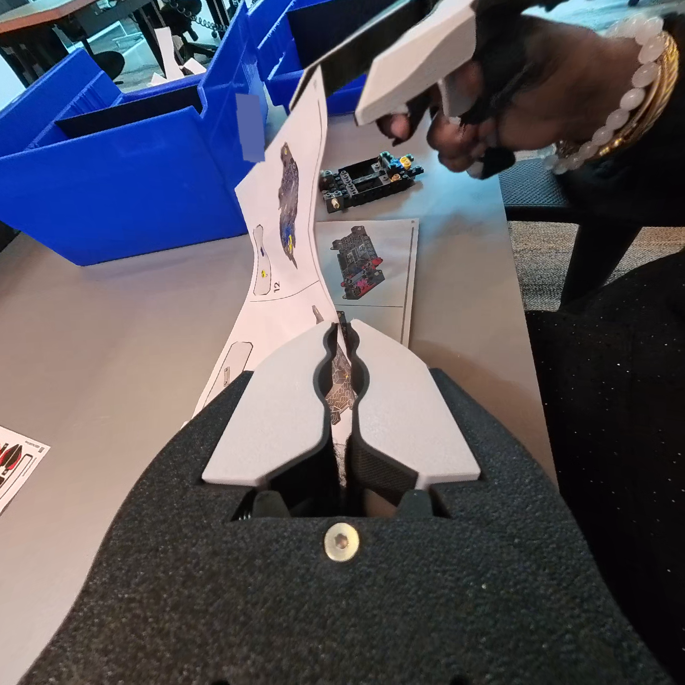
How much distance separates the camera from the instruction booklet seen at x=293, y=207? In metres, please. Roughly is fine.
Roughly 0.14 m from the viewpoint.
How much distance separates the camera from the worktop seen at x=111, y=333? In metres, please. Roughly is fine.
Roughly 0.24 m from the viewpoint.
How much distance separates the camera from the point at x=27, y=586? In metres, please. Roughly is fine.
Roughly 0.15 m from the viewpoint.
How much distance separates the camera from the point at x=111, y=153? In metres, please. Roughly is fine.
Roughly 0.20 m from the viewpoint.
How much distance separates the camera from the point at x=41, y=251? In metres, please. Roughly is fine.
Roughly 0.33 m from the viewpoint.
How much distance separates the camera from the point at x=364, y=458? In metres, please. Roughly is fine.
Roughly 0.07 m from the viewpoint.
